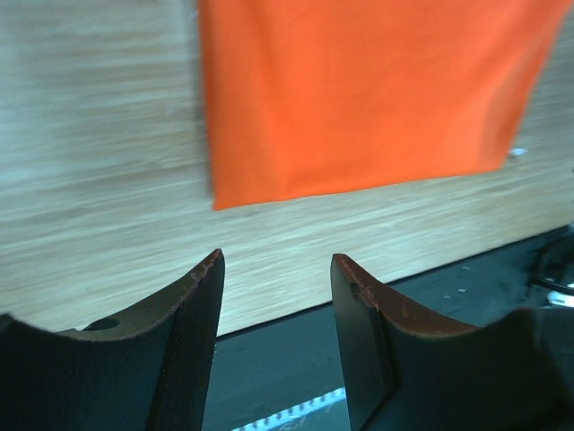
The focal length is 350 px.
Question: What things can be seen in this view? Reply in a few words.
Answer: Orange cloth, wooden surface, black gripper fingers

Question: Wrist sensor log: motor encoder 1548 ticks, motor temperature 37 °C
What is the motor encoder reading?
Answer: 1548 ticks

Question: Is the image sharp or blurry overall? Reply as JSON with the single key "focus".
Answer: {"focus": "blurry"}

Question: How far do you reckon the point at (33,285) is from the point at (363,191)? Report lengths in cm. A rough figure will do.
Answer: Roughly 20 cm.

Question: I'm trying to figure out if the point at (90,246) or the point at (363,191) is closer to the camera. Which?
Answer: The point at (90,246).

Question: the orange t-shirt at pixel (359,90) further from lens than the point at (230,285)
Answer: Nope.

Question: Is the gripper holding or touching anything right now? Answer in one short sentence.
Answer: No, the gripper's fingers are open and empty.

